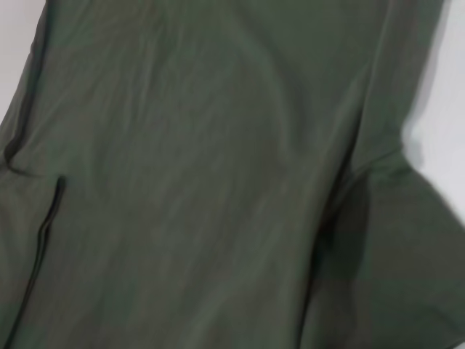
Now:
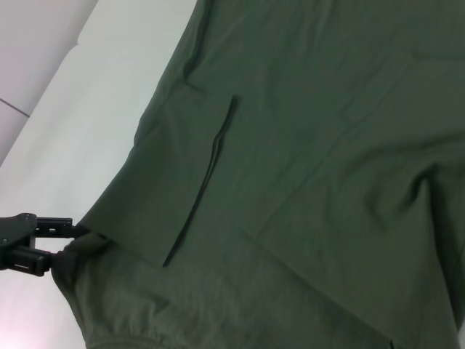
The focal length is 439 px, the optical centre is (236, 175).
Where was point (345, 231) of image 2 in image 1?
[180, 317]
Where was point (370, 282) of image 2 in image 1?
out of view
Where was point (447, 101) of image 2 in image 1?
[262, 164]
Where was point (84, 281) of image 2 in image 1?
out of view
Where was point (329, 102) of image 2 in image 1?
[157, 174]
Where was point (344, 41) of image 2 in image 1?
[167, 111]
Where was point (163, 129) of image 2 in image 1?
out of view
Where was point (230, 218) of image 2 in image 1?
[60, 321]
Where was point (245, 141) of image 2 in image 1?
[74, 226]
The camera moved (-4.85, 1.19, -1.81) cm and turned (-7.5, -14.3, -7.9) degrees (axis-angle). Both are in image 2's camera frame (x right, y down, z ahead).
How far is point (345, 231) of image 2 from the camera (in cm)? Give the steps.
In image 1: (180, 317)
Lens distortion: small
With the camera's turn undone = (180, 317) rotated by (7.5, 14.3, 7.9) degrees = (276, 254)
Parallax in x = 276 - 345 = -69 px
Pixels from centre = 276 - 236 = 40 px
Depth = (focal length × move right - pixels from centre × move ahead) / parallax = (439 × (-4.85) - 40 × (-1.81)) / (-69) = (-2129.15 - (-72.4)) / (-69) = -2056.75 / (-69) = 29.8 cm
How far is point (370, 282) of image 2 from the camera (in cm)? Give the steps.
In image 1: out of view, so can't triangulate
Estimated depth ≈ 27.2 cm
